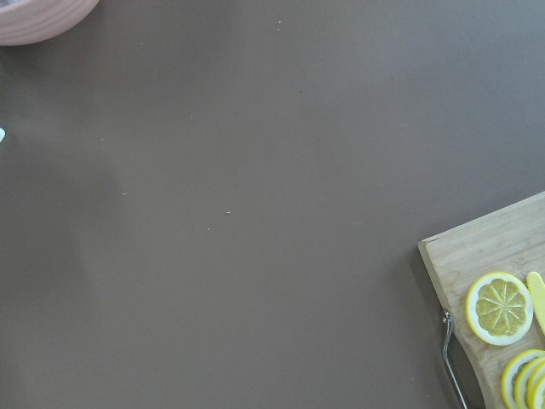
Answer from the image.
What's the z-distance of the spot at (287, 202) from the camera?
0.347 m
how far the spot at (446, 136) from the spot at (110, 51)
0.314 m
quick q: the spot at (278, 317) under 0.1 m from the cam? (yes/no)
no
How far is it from the spot at (180, 57) over to the spot at (166, 314)?
0.226 m
Give the depth of the spot at (166, 314) relative to the camera.
0.328 m
What depth does the camera see the spot at (180, 57) at?
0.357 m
The spot at (446, 136) is how far from the camera?
0.365 m
